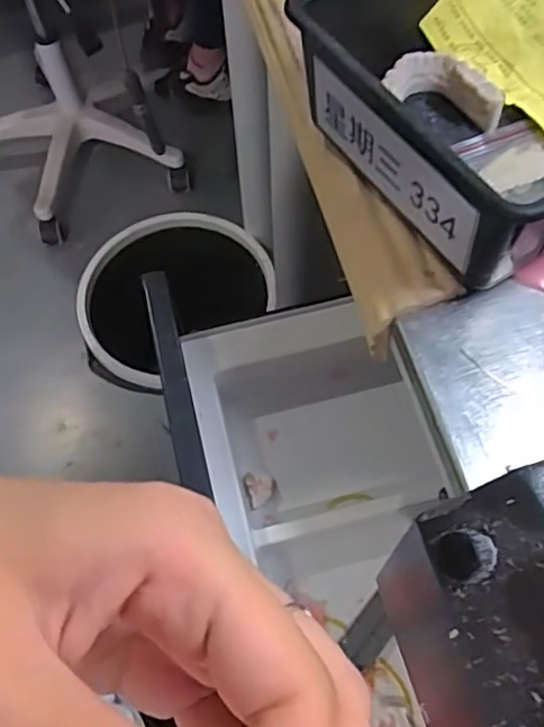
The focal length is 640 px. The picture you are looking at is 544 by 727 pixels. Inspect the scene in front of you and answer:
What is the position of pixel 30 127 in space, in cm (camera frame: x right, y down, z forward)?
(-50.6, -49.5, 135.2)

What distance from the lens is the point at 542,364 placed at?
0.917 feet

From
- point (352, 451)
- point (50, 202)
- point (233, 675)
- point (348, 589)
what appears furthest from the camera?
point (50, 202)

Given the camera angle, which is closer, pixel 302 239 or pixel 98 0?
pixel 302 239

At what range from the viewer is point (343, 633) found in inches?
15.22

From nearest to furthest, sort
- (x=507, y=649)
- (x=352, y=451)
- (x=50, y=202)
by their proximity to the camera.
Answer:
(x=507, y=649)
(x=352, y=451)
(x=50, y=202)

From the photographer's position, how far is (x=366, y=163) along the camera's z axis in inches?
11.85

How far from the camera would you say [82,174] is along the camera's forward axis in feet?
4.400

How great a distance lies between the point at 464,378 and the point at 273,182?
522 millimetres

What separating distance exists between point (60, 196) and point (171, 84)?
13.66 inches

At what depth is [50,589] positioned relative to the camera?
0.127 m

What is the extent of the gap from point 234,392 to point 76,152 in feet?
3.504

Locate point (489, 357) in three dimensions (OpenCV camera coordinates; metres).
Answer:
(0.095, -0.003, 0.281)

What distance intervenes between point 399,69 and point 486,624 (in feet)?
0.882

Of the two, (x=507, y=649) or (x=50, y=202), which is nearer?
(x=507, y=649)

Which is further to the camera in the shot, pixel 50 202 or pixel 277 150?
pixel 50 202

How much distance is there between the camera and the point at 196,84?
1.383m

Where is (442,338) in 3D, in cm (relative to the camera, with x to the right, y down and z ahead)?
(7.5, -1.1, 28.5)

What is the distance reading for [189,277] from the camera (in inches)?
37.18

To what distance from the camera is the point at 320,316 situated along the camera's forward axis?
1.476ft

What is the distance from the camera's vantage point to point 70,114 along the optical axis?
4.439 ft

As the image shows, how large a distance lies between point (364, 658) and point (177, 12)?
1307 mm

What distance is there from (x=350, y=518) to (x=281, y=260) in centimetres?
44.9
